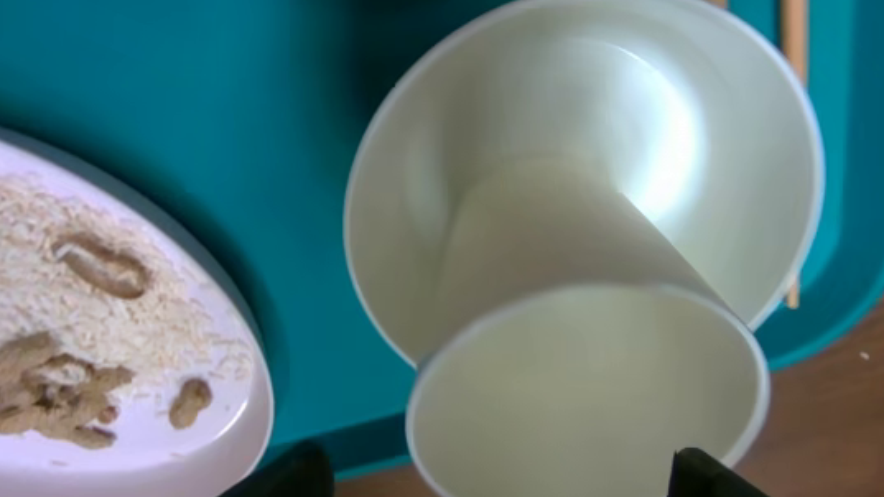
[request] quick one: does the white bowl at (x=608, y=81) move right or left to get to the white plate at (x=56, y=486)?
[reply] left
[request] Answer down or up: on screen, which way is the white plate at (x=56, y=486) from the white bowl at (x=608, y=81)?
[reply] down
[request] which direction in depth does the white plate at (x=56, y=486) travel to get to the white bowl at (x=608, y=81): farther from the camera or closer to it?
[reply] closer
